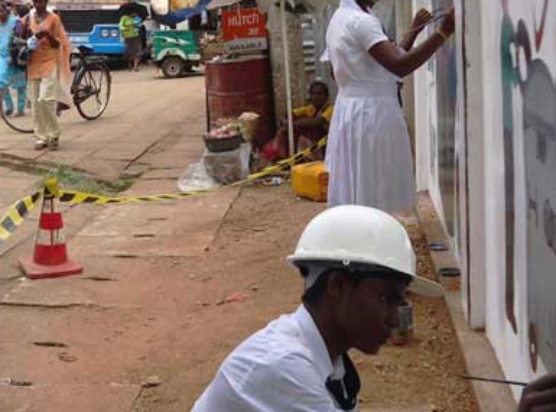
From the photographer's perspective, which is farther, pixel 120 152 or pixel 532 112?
pixel 120 152

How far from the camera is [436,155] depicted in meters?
6.90

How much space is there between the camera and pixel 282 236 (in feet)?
23.6

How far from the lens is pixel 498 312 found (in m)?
4.35

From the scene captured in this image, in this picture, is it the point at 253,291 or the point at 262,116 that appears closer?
the point at 253,291

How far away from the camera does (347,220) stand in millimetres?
2138

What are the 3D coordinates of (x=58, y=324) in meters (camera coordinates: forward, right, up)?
(5.49, -1.21, -0.65)

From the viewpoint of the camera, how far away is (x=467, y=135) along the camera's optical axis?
4.64 meters

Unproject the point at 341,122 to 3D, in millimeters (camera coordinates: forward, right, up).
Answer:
(4990, 312, 415)

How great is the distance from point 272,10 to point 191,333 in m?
5.22

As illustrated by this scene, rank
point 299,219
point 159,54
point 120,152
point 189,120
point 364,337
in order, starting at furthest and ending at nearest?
point 159,54 → point 189,120 → point 120,152 → point 299,219 → point 364,337

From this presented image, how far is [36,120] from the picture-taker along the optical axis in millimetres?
11084

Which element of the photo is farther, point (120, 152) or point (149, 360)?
point (120, 152)

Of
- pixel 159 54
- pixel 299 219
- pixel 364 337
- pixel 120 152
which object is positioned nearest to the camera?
pixel 364 337

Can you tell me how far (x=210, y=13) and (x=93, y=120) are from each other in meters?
4.92

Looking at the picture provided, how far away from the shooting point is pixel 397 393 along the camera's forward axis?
14.5 ft

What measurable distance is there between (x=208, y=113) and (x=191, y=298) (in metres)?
4.81

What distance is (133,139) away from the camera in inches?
479

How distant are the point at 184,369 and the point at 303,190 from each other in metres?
3.72

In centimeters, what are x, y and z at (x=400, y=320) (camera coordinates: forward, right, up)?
(477, 57, -53)

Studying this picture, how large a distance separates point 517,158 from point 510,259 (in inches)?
17.7

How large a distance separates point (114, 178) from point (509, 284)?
6.26 m

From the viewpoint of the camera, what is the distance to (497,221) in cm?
428
